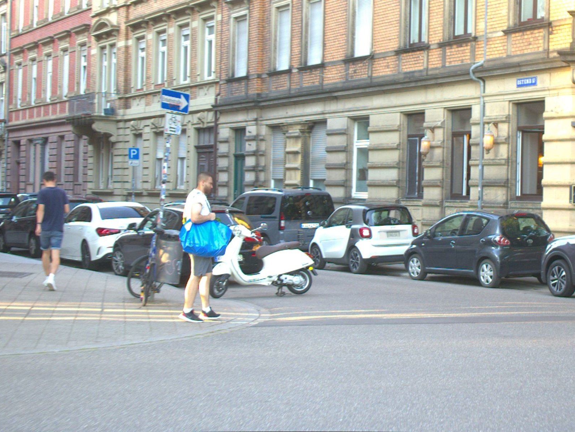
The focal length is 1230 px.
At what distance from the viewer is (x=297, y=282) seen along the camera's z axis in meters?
19.6

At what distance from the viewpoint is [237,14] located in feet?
136

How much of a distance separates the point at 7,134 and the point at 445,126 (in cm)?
4029

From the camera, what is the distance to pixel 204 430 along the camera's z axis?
788 cm

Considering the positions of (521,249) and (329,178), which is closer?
(521,249)

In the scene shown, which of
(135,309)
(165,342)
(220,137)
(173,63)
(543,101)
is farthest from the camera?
(173,63)

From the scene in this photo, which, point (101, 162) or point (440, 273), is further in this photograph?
point (101, 162)

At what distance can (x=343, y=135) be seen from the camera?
3528 cm

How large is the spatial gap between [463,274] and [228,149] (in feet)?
62.5

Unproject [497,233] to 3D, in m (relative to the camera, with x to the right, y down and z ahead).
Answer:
(4.01, 0.33, 23.50)

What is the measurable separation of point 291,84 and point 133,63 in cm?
1415

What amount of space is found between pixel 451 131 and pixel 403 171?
92.4 inches

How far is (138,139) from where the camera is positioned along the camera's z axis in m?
50.0

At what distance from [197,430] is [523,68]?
20778mm

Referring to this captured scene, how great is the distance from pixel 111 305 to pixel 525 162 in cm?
1366

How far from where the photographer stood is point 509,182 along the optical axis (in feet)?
92.0

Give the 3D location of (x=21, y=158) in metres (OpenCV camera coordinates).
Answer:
(-14.13, -3.04, 65.50)

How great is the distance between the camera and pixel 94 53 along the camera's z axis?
55938 millimetres

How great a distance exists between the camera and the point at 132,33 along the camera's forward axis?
50515 millimetres

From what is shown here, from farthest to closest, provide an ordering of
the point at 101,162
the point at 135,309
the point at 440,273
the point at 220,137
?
the point at 101,162 → the point at 220,137 → the point at 440,273 → the point at 135,309

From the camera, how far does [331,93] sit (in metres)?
35.5

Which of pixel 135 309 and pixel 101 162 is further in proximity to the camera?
pixel 101 162

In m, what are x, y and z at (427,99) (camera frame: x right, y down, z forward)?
(3.58, -2.96, 31.51)
